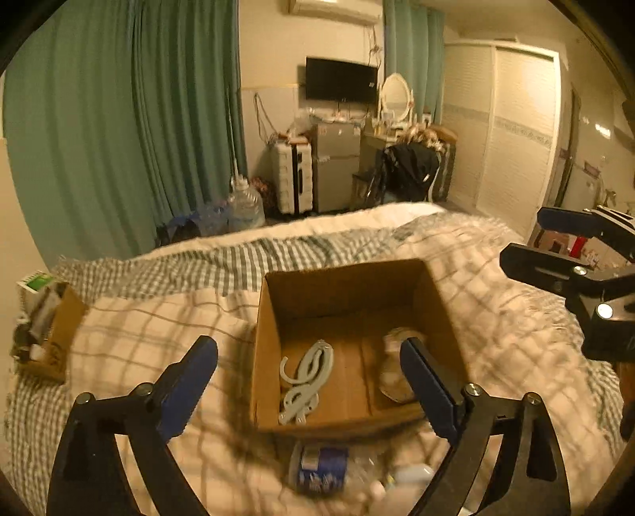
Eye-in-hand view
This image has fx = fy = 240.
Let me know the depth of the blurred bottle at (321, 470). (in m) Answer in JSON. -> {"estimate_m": 0.187}
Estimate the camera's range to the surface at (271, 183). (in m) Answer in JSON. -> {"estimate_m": 2.002}
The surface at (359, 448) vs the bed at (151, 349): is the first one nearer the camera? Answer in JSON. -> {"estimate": true}
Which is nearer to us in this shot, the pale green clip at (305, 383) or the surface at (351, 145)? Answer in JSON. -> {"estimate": "pale green clip at (305, 383)"}
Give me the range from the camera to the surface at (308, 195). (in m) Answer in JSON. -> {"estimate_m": 1.962}
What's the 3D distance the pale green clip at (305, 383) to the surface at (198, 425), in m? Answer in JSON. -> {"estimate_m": 0.147}
